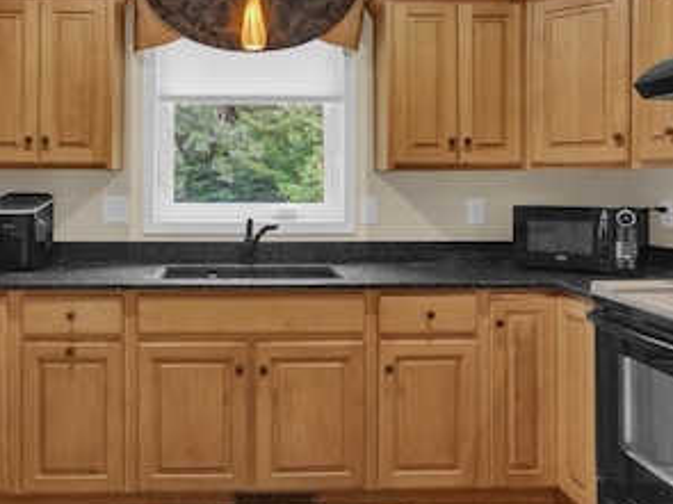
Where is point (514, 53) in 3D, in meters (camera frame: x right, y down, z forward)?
(0.76, -0.86, 3.19)

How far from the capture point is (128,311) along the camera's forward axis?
271 centimetres

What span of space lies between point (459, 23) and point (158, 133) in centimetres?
145

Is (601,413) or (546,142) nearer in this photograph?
(601,413)

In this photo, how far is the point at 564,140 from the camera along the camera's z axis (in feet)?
10.2

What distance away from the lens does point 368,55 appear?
344cm

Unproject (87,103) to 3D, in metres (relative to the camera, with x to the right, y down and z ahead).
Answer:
(-1.05, -0.63, 2.93)

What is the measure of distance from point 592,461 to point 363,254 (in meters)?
1.31

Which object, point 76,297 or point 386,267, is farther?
point 386,267

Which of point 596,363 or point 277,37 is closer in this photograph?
point 596,363

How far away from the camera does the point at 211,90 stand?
11.1ft

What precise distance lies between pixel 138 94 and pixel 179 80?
0.21 metres

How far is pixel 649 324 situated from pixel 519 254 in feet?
3.42

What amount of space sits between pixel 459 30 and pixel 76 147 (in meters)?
1.72

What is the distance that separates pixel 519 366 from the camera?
296 cm

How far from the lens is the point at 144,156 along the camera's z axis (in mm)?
3317

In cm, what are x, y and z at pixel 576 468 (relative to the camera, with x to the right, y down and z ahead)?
(87, 79, 284)

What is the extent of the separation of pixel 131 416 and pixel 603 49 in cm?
236

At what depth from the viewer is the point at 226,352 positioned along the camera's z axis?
2.78 metres

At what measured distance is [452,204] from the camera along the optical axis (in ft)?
11.7

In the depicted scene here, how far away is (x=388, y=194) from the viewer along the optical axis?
352 cm
